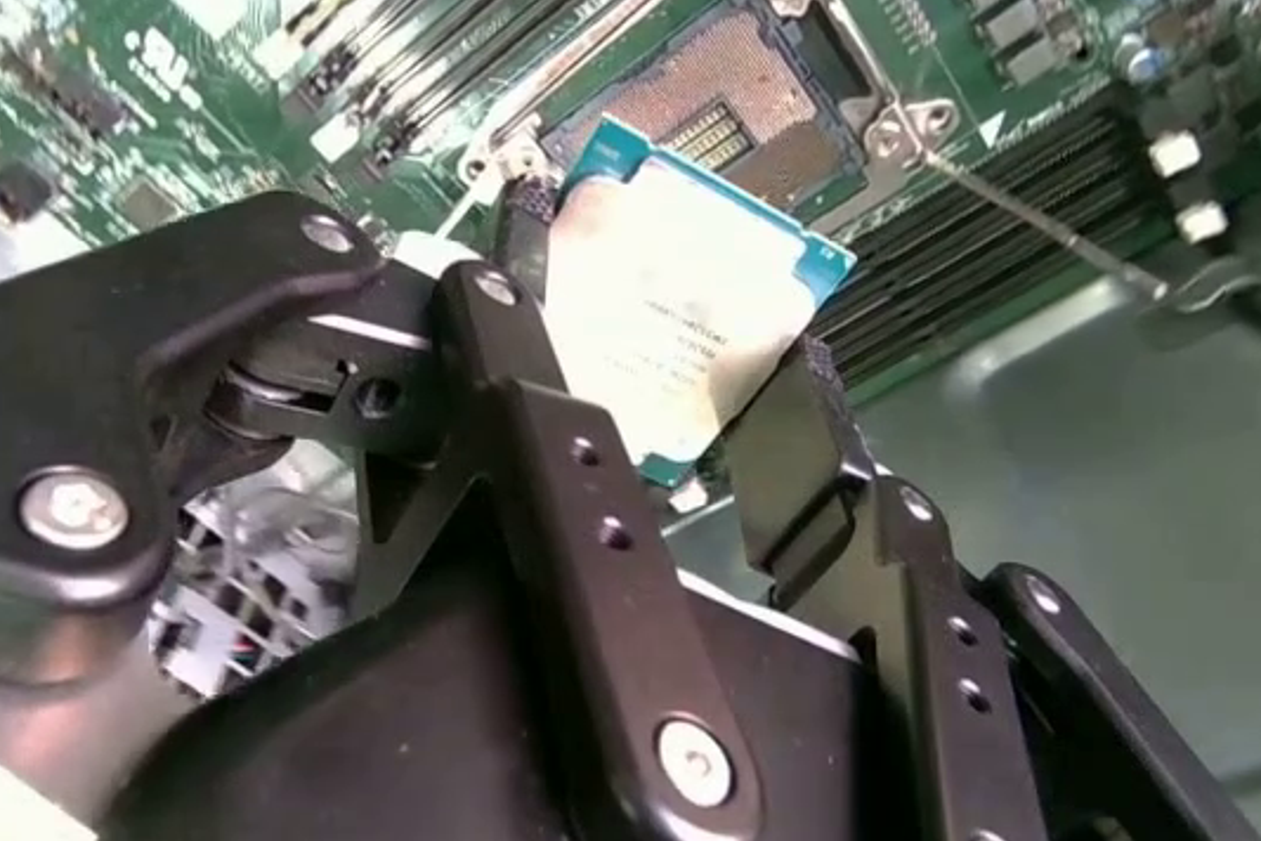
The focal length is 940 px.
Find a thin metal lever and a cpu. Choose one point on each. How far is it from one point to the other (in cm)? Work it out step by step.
Thin metal lever: at (1085, 249), depth: about 22.8 cm
Cpu: at (714, 287), depth: about 14.5 cm
Gap across the image: about 10.5 cm
Depth gap = 22.8 - 14.5 = 8.3 cm
Total distance = sqrt(gap across the image^2 + depth gap^2) = sqrt(10.5^2 + 8.3^2) = 13.4 cm
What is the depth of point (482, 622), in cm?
7.3
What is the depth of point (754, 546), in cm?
13.9
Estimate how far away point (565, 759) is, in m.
0.065
